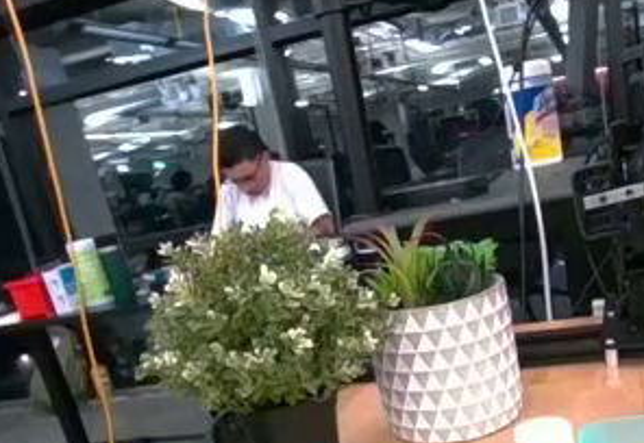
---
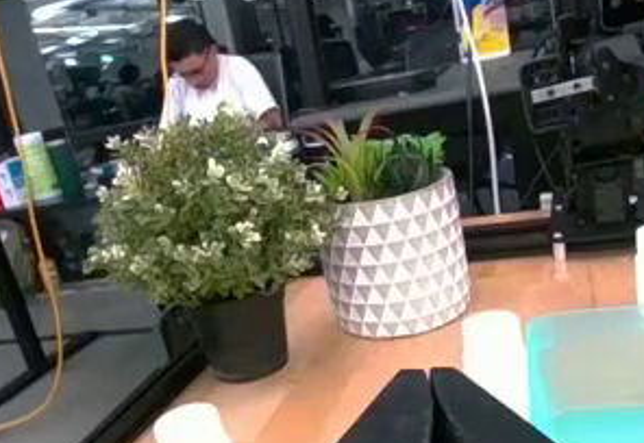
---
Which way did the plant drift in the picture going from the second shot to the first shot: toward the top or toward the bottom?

toward the bottom

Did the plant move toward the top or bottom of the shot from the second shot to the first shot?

bottom

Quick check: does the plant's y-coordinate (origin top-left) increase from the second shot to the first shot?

yes

